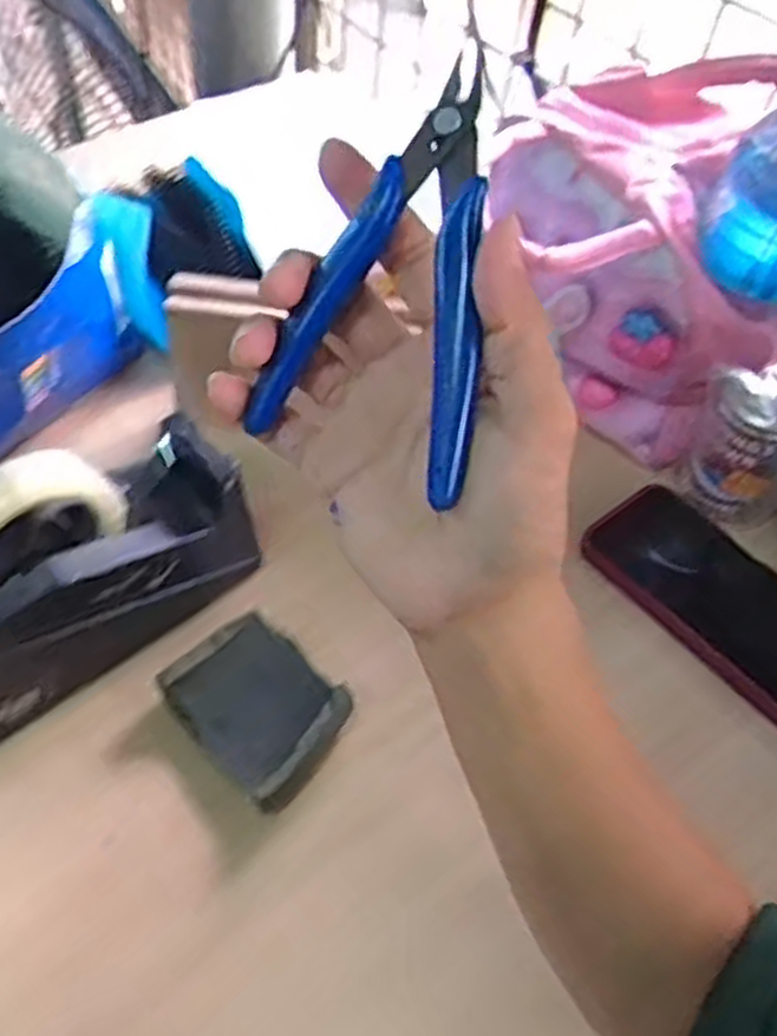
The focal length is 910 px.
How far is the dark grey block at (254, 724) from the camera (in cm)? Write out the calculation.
Endpoints: (181, 656), (312, 777)
Physical span ~ 9.3 cm
Span in the image = sqrt((312 - 181)**2 + (777 - 656)**2) = 178 px
Depth = focal length * physical span / span in the image = 910 * 9.3 / 178 = 47.5 cm
